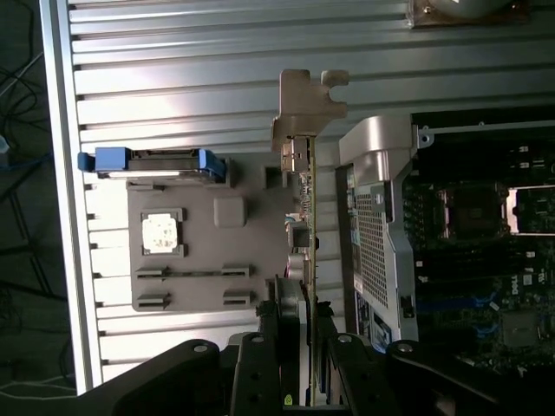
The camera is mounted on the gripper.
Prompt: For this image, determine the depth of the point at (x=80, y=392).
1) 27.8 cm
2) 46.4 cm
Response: 2

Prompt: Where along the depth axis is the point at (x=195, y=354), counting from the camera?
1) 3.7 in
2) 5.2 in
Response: 1

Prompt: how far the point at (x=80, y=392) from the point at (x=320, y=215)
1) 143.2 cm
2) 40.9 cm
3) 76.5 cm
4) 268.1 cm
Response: 2

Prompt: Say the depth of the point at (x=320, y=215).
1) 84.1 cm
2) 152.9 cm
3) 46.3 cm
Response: 3

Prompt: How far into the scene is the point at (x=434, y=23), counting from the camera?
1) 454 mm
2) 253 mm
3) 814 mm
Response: 1

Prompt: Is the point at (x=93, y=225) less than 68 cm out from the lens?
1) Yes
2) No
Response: 1

